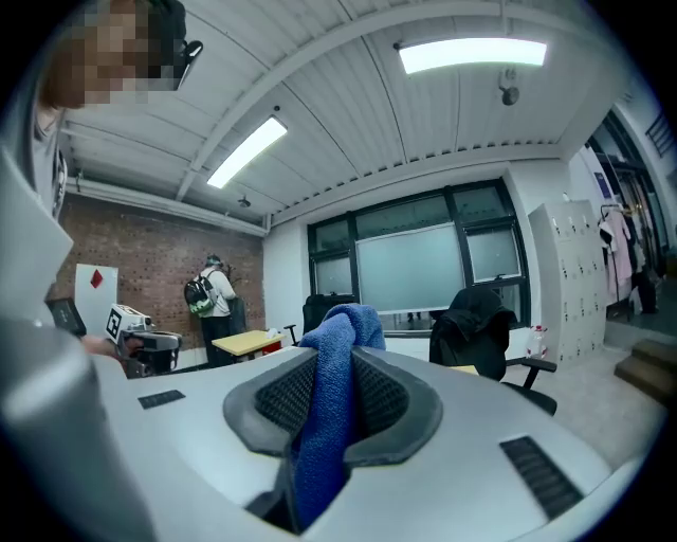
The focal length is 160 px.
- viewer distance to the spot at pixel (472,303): 0.78m.
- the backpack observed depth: 1.83m.
